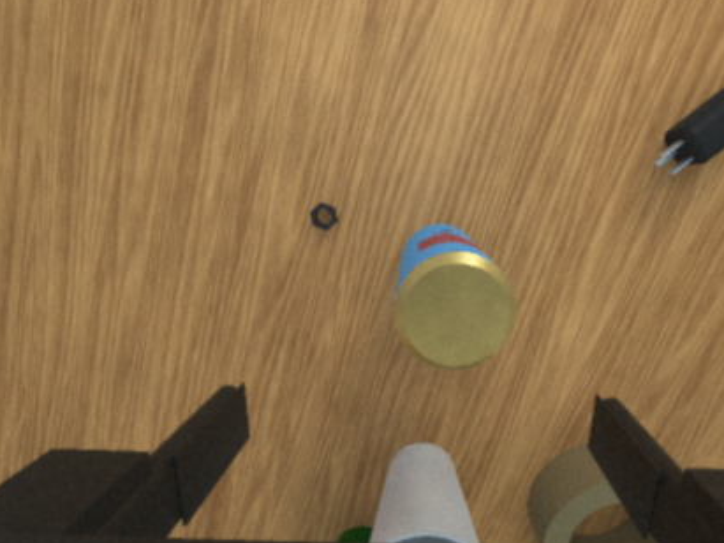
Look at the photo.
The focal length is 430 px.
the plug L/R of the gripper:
Right
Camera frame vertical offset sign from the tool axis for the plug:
Up
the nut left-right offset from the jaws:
Left 73 millimeters
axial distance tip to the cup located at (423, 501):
135 millimeters
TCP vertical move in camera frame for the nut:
Up
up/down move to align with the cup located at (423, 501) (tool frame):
Down 137 millimeters
